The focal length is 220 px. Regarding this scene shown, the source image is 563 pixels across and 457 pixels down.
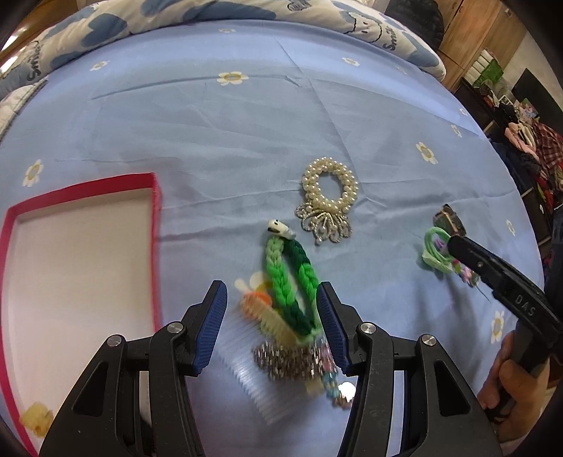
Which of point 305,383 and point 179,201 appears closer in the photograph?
point 305,383

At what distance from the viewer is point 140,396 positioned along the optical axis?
0.322ft

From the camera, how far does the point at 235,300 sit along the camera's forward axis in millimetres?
145

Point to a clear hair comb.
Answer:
[246, 369]

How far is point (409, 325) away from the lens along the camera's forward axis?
154mm

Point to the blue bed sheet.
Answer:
(229, 134)

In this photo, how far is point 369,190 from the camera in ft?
0.69

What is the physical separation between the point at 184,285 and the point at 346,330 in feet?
0.37

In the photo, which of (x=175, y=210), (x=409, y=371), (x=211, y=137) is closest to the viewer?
(x=409, y=371)

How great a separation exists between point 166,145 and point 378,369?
0.782 ft

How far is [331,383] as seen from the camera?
4.92 inches

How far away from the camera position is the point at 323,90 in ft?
0.92

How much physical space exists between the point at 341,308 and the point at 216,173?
15.4cm

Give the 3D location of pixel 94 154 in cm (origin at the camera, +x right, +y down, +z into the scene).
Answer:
(-20.0, -8.8, 17.3)

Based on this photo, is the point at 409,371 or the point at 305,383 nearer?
the point at 409,371

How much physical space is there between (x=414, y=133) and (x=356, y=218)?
10.16 inches

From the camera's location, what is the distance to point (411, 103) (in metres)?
0.36

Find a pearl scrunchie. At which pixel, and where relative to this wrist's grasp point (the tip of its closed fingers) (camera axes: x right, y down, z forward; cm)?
(329,186), offset (5.6, -7.8, 7.1)

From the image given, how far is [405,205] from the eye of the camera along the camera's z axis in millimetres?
215

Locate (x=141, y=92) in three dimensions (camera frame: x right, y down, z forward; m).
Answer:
(-0.186, -0.199, 0.222)

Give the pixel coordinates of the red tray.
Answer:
(151,246)

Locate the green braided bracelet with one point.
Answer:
[289, 281]
